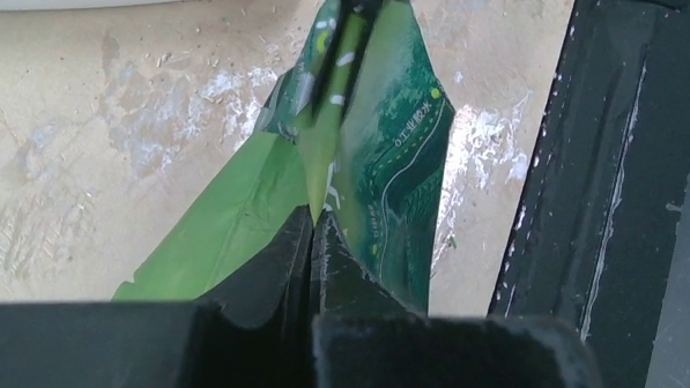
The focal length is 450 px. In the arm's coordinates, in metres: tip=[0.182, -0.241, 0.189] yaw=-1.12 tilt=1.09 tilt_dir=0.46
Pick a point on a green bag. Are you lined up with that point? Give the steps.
Green bag: pixel (385, 172)
Spot straight below the gripper: (326, 240)
Gap right in the picture ≈ 0.028 m
Gap up in the picture ≈ 0.025 m
Picture right, in the arm's axes = (cos(yaw), sin(yaw)) = (cos(-1.12), sin(-1.12)) = (0.436, -0.900)
Picture up, in the arm's axes = (-sin(yaw), cos(yaw)) = (0.900, 0.436)
Move = gap right · picture right + gap up · picture up = 0.028 · (0.436, -0.900) + 0.025 · (0.900, 0.436) = (0.035, -0.014) m
Target = tip + move = (0.182, -0.241) + (0.035, -0.014) = (0.217, -0.255) m
Length of the move = √(0.035² + (-0.014)²) = 0.038 m
Lined up (within 0.02 m)? 0.038 ≥ 0.02, so no
